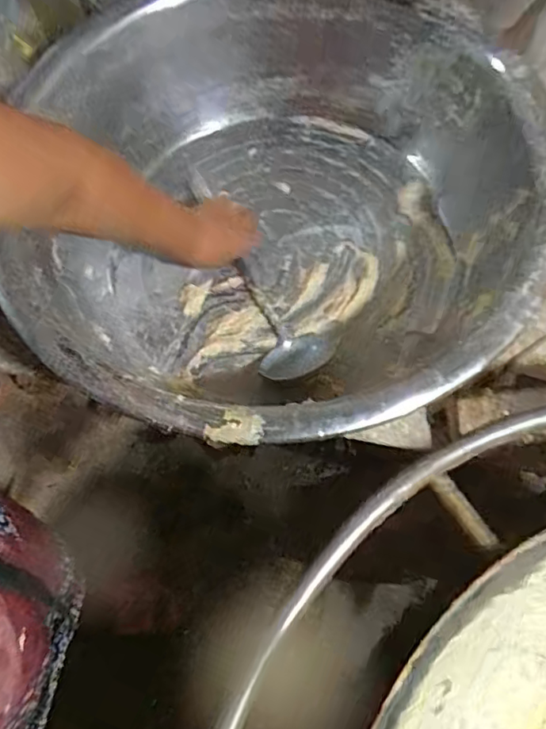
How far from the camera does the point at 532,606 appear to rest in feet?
1.33

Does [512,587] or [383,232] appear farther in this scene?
[383,232]

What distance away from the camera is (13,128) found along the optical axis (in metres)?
0.39

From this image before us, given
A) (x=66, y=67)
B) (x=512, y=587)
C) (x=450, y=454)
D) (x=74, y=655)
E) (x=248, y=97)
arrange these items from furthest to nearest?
(x=74, y=655)
(x=248, y=97)
(x=66, y=67)
(x=450, y=454)
(x=512, y=587)

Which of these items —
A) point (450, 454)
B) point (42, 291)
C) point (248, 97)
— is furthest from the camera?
point (248, 97)

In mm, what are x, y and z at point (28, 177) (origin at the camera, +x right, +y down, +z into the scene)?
(-174, -133, 412)

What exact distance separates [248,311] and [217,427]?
0.910 feet

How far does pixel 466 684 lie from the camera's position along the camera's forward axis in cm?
38.8

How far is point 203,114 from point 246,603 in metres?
0.98

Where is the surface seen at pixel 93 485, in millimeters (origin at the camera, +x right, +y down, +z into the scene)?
(-419, 280, 1357)

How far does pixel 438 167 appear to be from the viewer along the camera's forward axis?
30.70 inches

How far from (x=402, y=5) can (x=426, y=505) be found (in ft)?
2.57

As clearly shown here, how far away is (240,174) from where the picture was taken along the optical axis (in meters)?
0.83

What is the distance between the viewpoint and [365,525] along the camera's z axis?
471 mm

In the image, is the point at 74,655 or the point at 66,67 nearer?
the point at 66,67

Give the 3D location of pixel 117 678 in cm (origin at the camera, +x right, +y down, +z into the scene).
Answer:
(-32.8, 66.2, 123.3)

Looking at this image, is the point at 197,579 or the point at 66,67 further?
the point at 197,579

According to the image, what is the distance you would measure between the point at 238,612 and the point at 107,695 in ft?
1.03

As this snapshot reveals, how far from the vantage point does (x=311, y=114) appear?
84.6 centimetres

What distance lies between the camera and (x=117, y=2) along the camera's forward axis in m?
0.83

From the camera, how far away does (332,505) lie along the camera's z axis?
1281mm

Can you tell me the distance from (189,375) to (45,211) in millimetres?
304

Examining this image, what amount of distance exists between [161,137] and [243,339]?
32.8 centimetres
